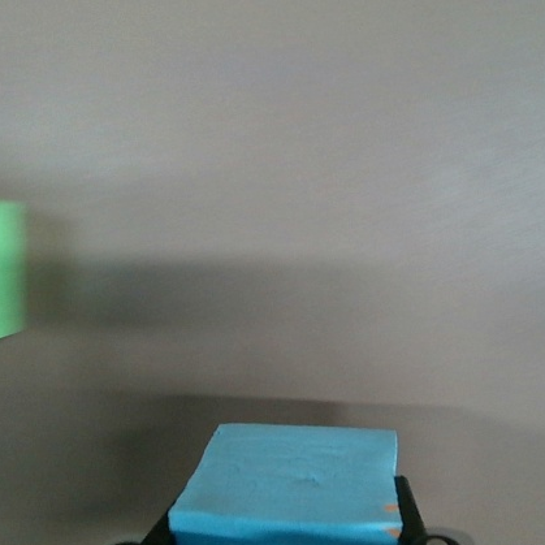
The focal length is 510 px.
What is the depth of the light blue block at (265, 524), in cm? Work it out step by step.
Actual span ≈ 5.7 cm
Edges: (169, 524), (399, 524)
Apparent span = 399 - 169 = 230 px
Distance = focal length · actual span / apparent span = 510 · 5.7 / 230 = 12.6 cm
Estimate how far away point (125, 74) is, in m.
0.213
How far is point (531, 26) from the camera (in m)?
0.198
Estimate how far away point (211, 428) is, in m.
0.232
